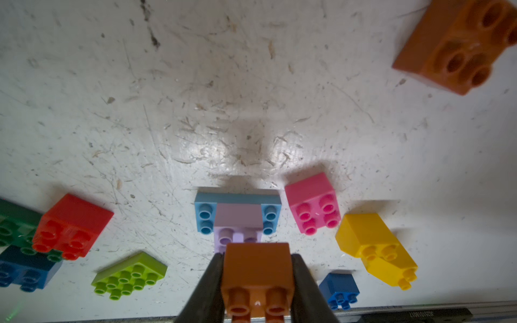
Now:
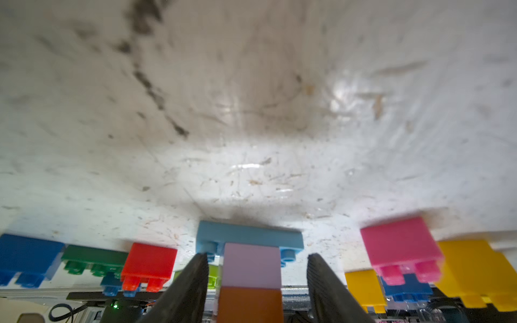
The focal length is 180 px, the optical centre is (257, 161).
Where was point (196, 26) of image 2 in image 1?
out of view
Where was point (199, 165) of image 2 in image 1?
[161, 79]
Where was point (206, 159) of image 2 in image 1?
[168, 73]
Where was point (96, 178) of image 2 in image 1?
[70, 79]
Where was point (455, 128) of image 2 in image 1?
[314, 75]
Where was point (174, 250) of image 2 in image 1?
[110, 214]
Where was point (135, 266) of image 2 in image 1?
[63, 212]
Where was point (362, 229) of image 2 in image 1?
[286, 186]
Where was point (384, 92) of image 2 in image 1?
[272, 38]
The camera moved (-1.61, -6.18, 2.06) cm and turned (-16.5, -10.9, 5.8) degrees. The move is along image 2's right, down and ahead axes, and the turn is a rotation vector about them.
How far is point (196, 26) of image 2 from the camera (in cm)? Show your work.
Match in image 1: out of view, so can't triangulate
Depth ≈ 3.4 cm
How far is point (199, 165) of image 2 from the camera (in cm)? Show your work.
Match in image 1: (161, 79)
Lens distortion: small, but non-square pixels can throw off triangulation
Depth ≈ 6.5 cm
